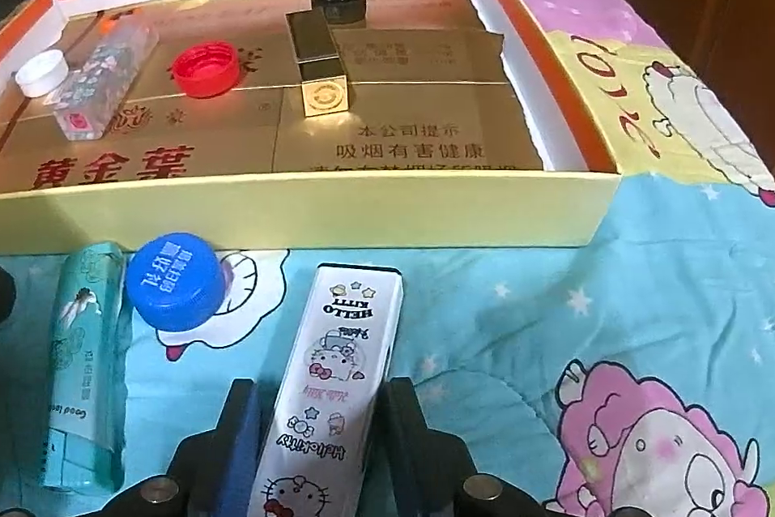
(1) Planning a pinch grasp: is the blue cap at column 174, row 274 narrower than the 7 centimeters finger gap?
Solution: Yes.
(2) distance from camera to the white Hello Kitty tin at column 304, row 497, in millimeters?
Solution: Looks like 106 millimeters.
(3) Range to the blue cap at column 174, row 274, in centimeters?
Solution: I'd estimate 14.3 centimeters.
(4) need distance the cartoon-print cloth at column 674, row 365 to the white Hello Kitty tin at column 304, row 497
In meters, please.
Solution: They're about 0.117 meters apart.
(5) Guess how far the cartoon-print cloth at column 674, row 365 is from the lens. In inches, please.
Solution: It's roughly 5.0 inches from the lens.
